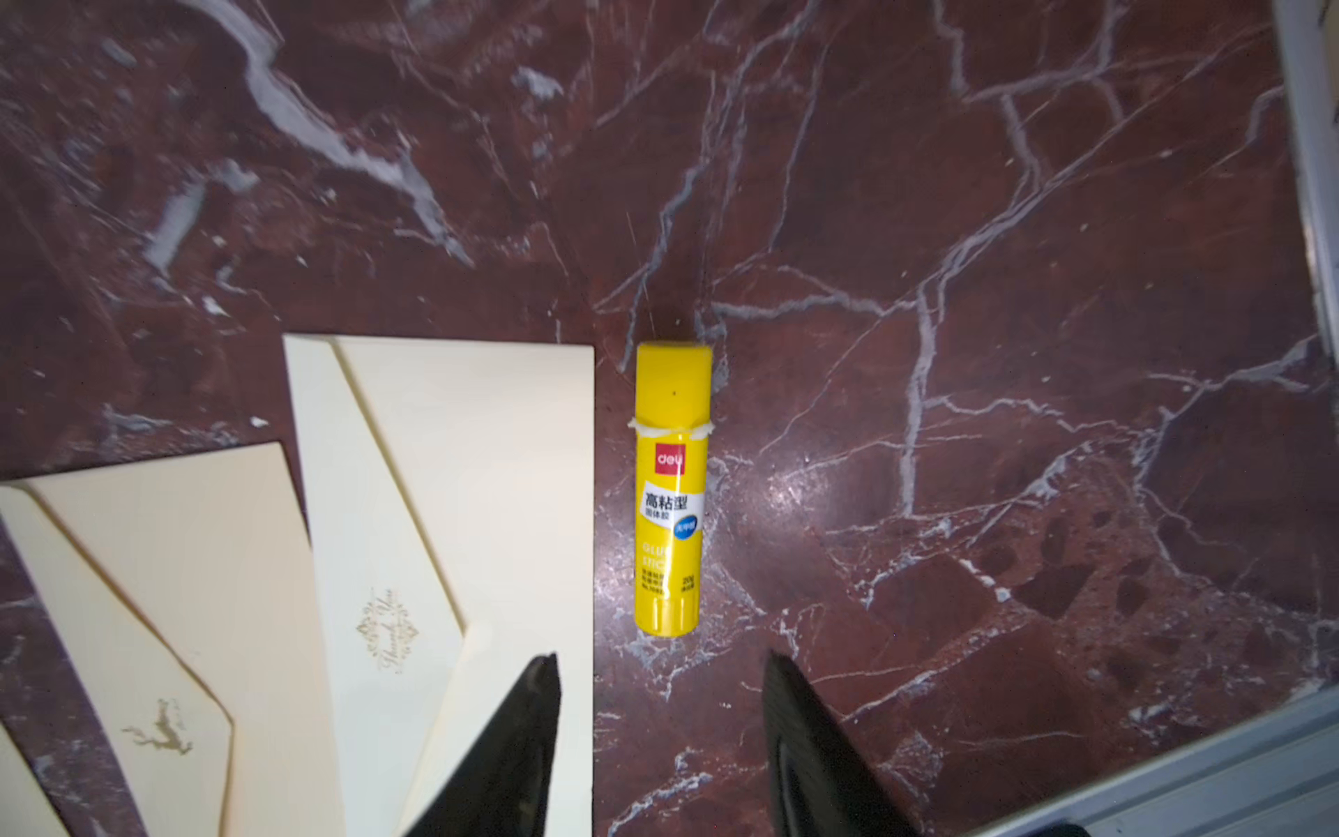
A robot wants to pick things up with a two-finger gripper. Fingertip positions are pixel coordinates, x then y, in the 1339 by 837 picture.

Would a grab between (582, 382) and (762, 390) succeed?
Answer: Yes

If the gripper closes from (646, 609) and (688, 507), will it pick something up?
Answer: No

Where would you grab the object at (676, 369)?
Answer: [[608, 481], [732, 483]]

